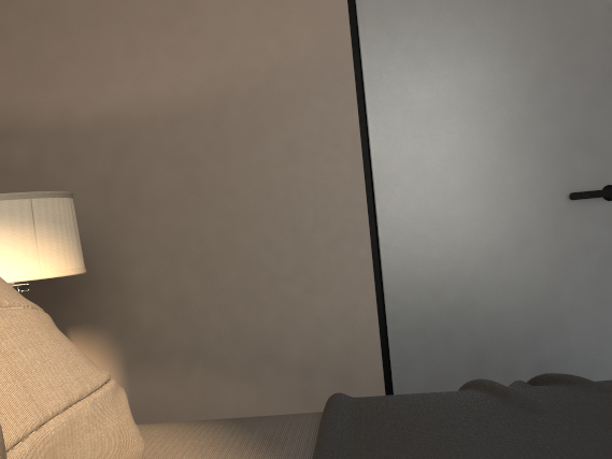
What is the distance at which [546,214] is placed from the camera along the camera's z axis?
347 cm

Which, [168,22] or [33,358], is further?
[168,22]

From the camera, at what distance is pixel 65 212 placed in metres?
2.56

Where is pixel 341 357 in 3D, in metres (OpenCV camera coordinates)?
(0.13, 0.47, 3.49)

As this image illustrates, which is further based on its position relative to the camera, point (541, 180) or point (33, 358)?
point (541, 180)

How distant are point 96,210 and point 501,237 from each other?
1.52m

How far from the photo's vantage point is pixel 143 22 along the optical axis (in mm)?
3549

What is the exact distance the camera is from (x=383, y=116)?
352 centimetres

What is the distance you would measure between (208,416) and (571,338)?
138 centimetres

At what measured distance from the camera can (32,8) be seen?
141 inches

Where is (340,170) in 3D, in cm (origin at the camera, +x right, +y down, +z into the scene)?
(13, -22, 349)

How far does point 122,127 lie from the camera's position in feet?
11.7

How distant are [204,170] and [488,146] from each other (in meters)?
1.06

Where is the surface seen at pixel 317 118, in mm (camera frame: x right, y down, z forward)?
(45, -410, 3492)

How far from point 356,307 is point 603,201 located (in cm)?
99

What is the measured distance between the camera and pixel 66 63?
11.7 ft

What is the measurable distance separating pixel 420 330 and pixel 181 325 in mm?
891

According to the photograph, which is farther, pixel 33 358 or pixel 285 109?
pixel 285 109

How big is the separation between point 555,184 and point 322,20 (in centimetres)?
105

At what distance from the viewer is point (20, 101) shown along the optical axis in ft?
11.8

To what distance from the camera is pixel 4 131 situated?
3.61 m
